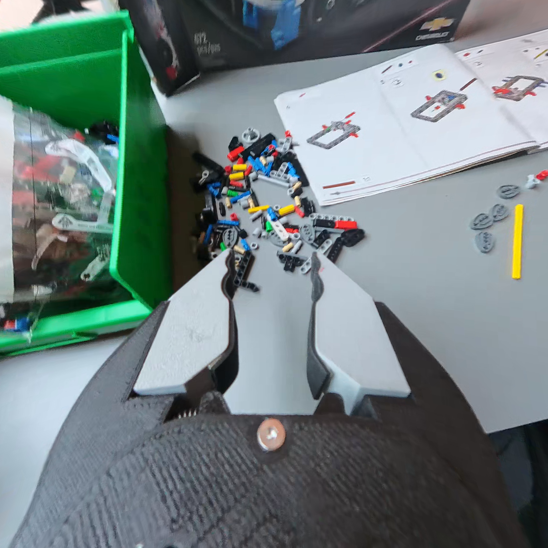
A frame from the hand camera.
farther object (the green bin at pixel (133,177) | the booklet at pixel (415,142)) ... The booklet
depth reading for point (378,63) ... 33.8 centimeters
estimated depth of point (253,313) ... 22.0 centimeters
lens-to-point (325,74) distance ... 33.5 centimeters
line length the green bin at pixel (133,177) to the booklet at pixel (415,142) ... 31.0 centimeters
